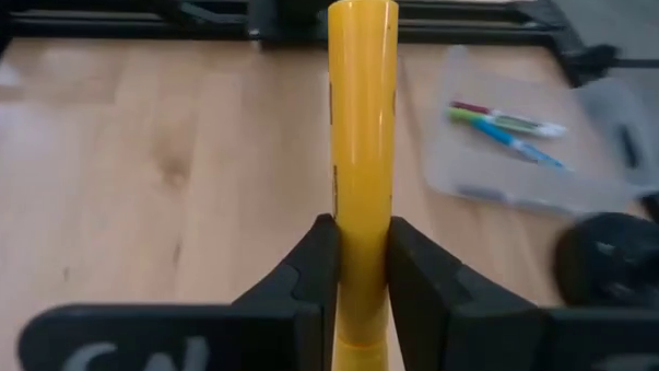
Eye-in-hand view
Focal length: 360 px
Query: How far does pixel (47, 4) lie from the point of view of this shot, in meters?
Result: 0.457
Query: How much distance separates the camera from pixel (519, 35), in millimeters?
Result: 499
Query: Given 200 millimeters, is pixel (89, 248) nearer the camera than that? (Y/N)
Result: N.
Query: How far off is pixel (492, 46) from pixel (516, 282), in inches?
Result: 13.6
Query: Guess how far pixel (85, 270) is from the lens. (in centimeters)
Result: 28.9
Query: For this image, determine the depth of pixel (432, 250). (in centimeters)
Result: 8.3
